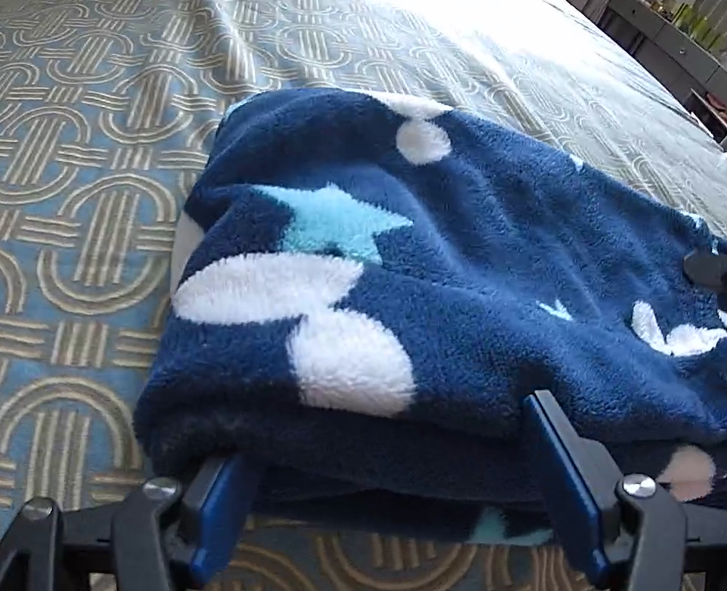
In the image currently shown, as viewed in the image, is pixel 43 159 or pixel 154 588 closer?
pixel 154 588

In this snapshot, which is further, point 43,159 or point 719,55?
point 719,55

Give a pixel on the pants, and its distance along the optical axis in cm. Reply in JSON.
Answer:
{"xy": [414, 291], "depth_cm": 11.8}

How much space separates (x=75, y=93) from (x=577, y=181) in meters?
0.307

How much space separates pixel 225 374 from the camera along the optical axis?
0.314 ft

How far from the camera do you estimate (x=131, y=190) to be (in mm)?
196

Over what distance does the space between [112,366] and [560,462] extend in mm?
149

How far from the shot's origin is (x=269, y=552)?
12.9cm

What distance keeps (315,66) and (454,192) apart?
0.212m

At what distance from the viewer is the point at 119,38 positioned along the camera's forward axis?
278 mm

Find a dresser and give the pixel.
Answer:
[691, 37]

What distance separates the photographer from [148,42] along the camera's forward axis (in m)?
0.282

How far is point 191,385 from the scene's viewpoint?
0.313 feet

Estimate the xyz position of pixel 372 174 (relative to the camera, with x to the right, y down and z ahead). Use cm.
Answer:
(0.3, -4.6, 16.5)

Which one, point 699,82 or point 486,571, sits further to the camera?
point 699,82

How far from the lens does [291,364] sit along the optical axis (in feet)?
0.321

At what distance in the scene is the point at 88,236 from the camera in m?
0.175

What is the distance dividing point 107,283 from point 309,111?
0.360 feet

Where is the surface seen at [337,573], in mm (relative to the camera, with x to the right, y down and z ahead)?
(-10, 94, 130)
